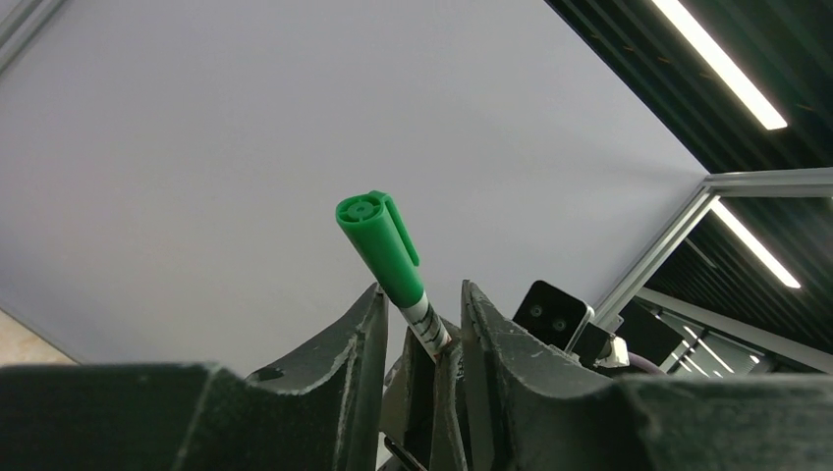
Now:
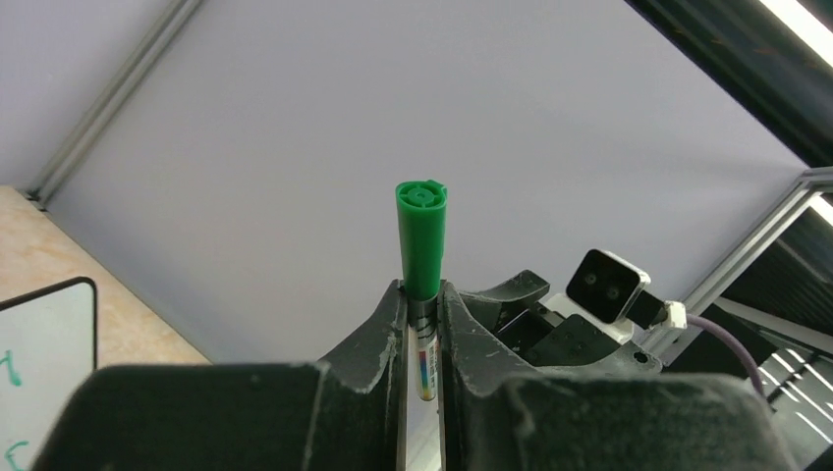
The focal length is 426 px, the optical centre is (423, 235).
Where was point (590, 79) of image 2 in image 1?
[519, 84]
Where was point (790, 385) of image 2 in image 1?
[686, 358]
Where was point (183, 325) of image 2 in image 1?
[77, 347]
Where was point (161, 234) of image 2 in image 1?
[46, 244]
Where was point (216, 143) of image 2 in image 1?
[114, 140]
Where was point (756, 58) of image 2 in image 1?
[661, 65]
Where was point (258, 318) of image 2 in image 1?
[171, 335]
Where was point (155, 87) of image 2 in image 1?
[31, 72]
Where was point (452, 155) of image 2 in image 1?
[382, 157]
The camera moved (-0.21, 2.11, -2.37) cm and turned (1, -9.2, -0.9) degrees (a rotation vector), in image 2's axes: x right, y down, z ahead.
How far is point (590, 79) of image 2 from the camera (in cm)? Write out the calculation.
Same point in image 1: (519, 84)
Lens distortion: small
With the camera's turn undone = (519, 84) rotated by (-1, 9.2, 0.9) degrees = (596, 87)
Disparity in y = 87 - 79 = 8 px, too small to triangulate
Estimated depth ≈ 72.4 cm
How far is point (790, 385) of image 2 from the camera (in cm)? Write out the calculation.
Same point in image 1: (686, 358)
Lens distortion: small
With the camera's turn undone = (686, 358) rotated by (-1, 9.2, 0.9) degrees = (791, 387)
Disparity in y = 387 - 385 = 2 px, too small to triangulate
Estimated depth ≈ 413.6 cm
